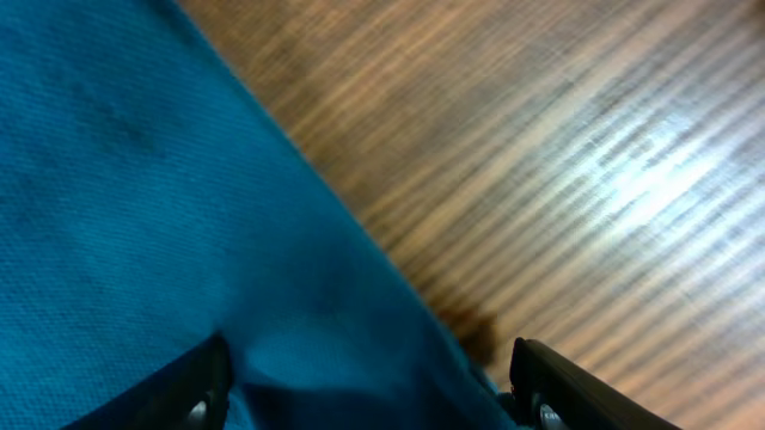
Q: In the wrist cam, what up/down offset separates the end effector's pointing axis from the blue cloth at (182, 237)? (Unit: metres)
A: Up: 0.029 m.
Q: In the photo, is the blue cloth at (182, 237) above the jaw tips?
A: Yes.
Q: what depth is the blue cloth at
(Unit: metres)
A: 0.089 m.
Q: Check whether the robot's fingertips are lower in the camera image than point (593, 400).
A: No.
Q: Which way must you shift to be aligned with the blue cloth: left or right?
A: Left.
